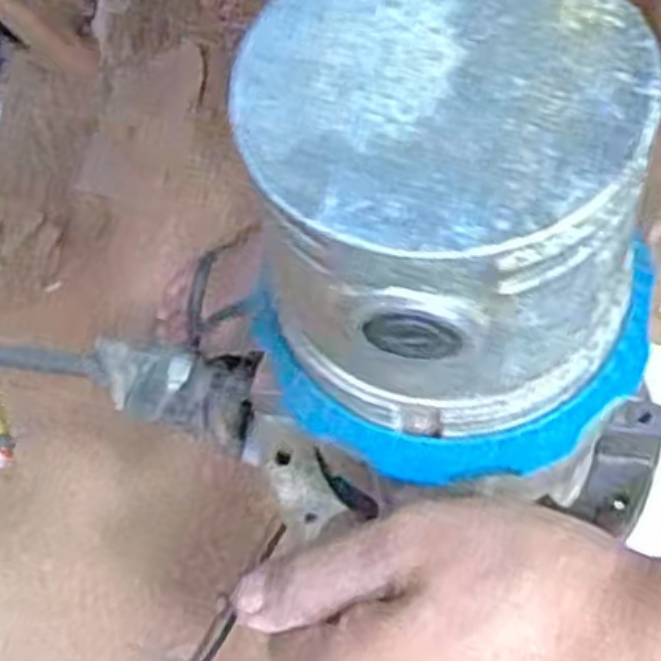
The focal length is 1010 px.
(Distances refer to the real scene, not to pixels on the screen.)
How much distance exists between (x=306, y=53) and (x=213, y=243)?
3.000 feet

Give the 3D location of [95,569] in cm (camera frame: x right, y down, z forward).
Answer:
(-23.8, 24.1, 102.4)

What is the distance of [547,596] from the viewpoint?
245 millimetres

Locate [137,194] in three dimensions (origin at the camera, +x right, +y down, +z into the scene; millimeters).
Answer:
(-226, -159, 1161)

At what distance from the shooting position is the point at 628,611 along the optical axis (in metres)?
0.236

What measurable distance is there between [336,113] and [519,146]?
0.040 m

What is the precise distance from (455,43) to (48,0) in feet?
3.582

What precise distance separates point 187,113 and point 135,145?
0.241 ft

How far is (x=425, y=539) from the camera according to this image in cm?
26.0

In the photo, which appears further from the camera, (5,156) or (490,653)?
(5,156)

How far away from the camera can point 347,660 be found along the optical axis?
25.9cm

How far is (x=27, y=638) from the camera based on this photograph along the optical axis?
100.7cm

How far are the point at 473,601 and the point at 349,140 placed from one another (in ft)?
0.372

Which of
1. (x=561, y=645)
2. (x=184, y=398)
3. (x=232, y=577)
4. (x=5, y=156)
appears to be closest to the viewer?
(x=561, y=645)

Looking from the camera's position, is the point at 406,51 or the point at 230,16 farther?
the point at 230,16

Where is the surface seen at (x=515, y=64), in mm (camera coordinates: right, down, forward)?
(41, -59, 222)

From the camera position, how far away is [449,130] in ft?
0.709

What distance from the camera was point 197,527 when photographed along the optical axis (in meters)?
1.033

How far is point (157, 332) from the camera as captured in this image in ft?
3.448

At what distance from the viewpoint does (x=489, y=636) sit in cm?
24.3

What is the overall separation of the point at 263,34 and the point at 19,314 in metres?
0.930

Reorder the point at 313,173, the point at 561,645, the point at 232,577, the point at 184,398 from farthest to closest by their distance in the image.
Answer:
the point at 232,577, the point at 184,398, the point at 561,645, the point at 313,173
